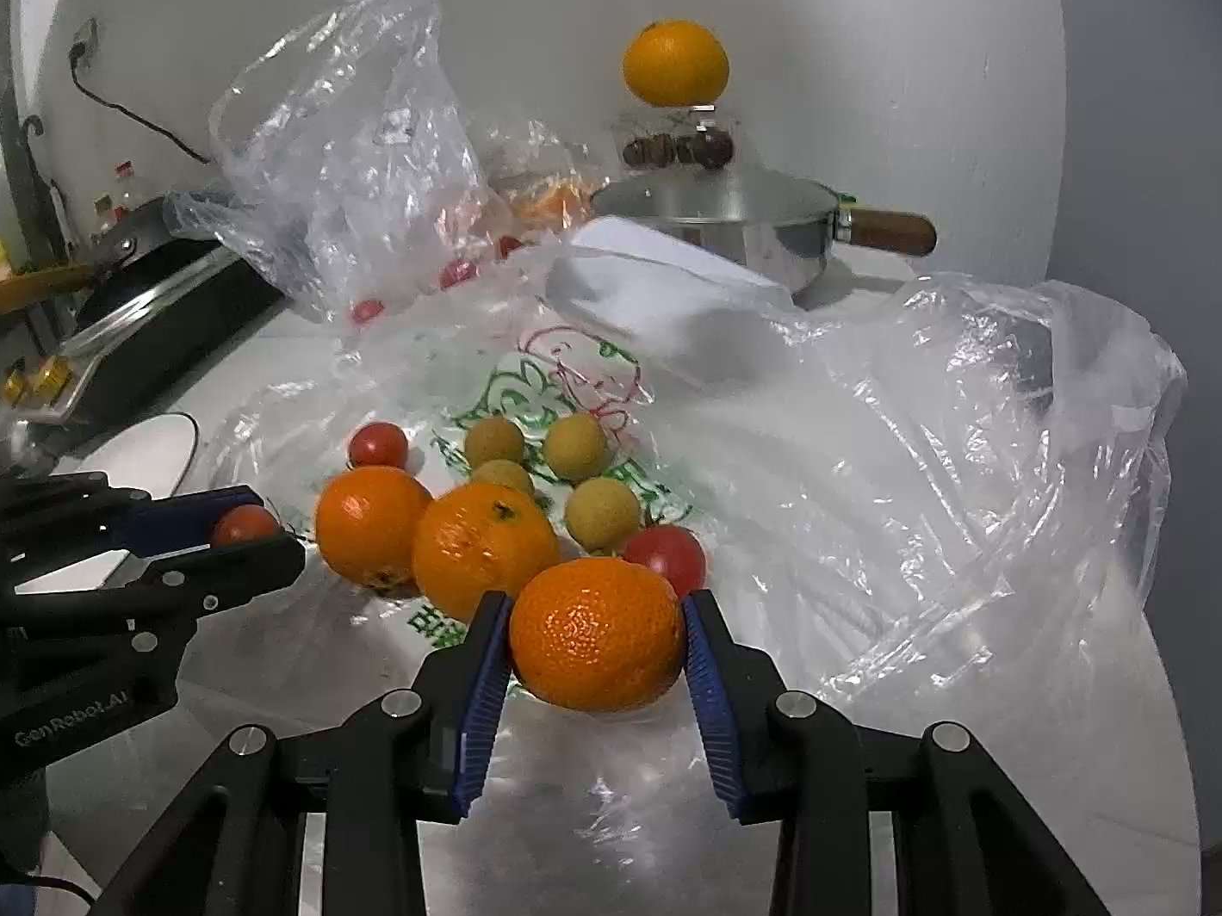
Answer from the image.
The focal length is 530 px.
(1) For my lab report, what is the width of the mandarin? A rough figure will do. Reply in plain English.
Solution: The breadth of the mandarin is about 0.04 metres.
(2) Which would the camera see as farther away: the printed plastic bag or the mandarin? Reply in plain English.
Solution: Of the two, the printed plastic bag and the mandarin, the farther is the printed plastic bag.
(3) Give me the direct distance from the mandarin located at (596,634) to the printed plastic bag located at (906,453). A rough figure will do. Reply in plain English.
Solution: The real-world distance between the mandarin and the printed plastic bag is approximately 0.09 metres.
